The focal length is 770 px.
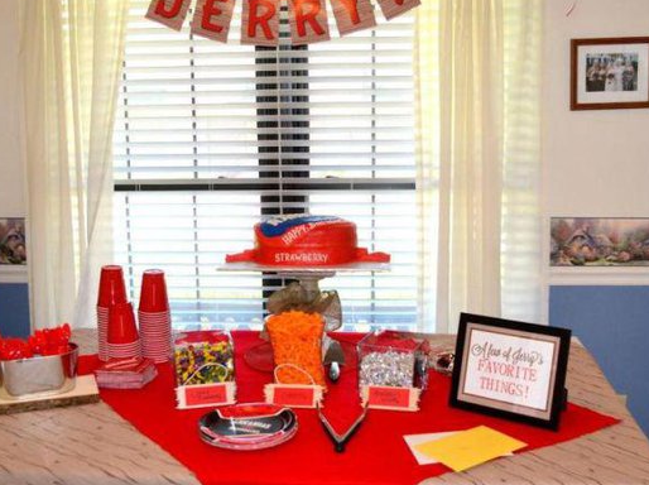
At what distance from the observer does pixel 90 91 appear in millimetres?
3050

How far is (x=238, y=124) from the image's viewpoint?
127 inches

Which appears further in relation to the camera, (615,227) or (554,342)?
(615,227)

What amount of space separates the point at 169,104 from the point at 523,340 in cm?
198

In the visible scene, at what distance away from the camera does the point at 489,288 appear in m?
3.01

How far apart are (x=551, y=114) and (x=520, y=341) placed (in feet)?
5.00

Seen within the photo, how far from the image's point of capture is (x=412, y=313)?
3333 mm

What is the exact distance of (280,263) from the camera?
1.98 meters

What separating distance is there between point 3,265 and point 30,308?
24cm

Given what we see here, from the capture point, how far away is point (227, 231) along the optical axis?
3319 mm

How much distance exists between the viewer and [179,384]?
1.86 m

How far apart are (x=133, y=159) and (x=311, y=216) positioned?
1.44 m

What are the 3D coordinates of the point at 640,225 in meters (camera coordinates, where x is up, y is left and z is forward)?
(0.07, -1.22, 3.06)

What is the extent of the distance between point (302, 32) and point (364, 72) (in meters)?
0.46

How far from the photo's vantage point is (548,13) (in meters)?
2.97

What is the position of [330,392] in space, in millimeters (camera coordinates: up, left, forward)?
(-374, -14, 1935)

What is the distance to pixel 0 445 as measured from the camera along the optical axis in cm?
166

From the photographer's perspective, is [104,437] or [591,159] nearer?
[104,437]

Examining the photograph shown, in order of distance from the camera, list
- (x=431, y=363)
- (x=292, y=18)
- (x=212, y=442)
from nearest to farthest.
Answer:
(x=212, y=442), (x=431, y=363), (x=292, y=18)

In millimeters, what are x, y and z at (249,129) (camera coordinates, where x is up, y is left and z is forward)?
(472, 314, 3214)

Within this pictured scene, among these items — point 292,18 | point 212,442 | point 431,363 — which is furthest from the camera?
point 292,18

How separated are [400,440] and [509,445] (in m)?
0.23

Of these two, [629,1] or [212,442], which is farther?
[629,1]
